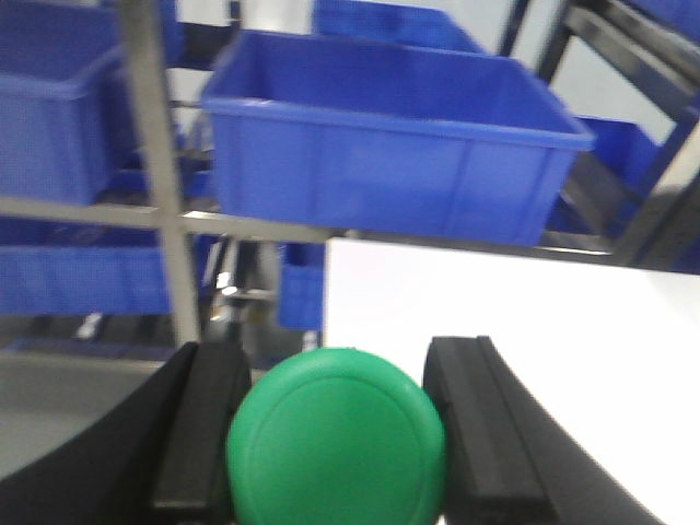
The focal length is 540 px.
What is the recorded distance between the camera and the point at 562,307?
2.057 feet

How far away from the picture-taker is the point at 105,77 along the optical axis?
2.213 ft

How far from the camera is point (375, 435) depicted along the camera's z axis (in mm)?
93

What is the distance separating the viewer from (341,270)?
2.059ft

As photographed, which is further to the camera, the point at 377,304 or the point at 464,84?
the point at 464,84

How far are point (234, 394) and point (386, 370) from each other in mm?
30

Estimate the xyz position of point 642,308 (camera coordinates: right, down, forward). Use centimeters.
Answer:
(36.1, 8.2, 64.3)

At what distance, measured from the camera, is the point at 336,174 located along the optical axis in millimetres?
687

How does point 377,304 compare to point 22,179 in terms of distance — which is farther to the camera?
point 22,179

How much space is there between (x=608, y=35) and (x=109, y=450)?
46.04 inches

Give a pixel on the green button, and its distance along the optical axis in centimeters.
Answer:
(337,436), 9.2 centimeters

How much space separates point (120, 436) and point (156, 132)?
0.62 m

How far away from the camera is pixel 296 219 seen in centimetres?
73.1

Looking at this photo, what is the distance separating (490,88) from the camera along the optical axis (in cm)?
95.1

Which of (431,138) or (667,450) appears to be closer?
(667,450)

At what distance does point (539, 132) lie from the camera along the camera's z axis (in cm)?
65.0

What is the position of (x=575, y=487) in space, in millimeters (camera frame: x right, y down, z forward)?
(33, 34, 75)

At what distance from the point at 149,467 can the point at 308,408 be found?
0.03 m
